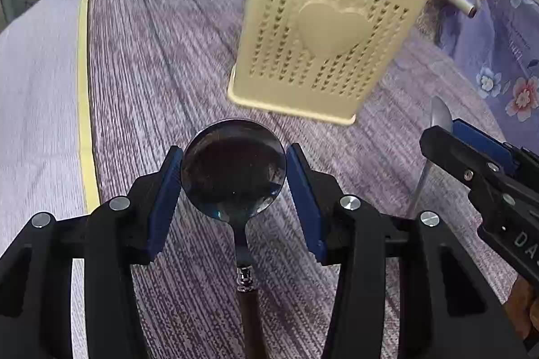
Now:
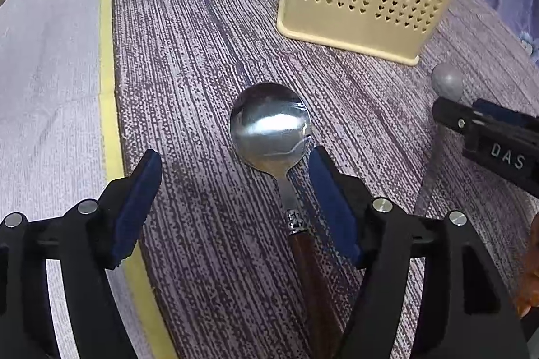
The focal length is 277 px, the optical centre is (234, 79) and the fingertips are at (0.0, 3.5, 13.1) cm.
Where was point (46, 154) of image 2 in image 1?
[38, 199]
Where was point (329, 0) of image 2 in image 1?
[271, 75]
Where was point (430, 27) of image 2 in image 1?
[365, 93]
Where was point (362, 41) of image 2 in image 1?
[301, 107]
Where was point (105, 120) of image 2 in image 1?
[85, 173]
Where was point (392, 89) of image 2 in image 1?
[325, 148]
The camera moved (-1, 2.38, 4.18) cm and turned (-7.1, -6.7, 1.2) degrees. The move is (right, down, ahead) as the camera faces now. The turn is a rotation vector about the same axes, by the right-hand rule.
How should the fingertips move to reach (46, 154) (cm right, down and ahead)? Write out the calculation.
Match in image 1: (38, 199)
Lens distortion: too large to triangulate
Depth by eye ~ 13.1 cm
Right of the camera ~ -11.0 cm
Down from the camera ~ 4.4 cm
From the fingertips = (right, down, depth) - fingertips = (-11.0, 4.4, 13.1) - (0.0, 3.5, 13.1) = (-11.0, 0.9, 0.0) cm
Would closing now pinch that exact spot? no
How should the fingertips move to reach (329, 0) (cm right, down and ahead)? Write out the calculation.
Match in image 1: (271, 75)
Lens distortion: too large to triangulate
Depth by eye ~ 18.7 cm
Right of the camera ~ 6.9 cm
Down from the camera ~ -5.7 cm
From the fingertips = (right, down, depth) - fingertips = (6.9, -5.7, 18.7) - (0.0, 3.5, 13.1) = (6.9, -9.2, 5.6) cm
Would closing now pinch that exact spot? no
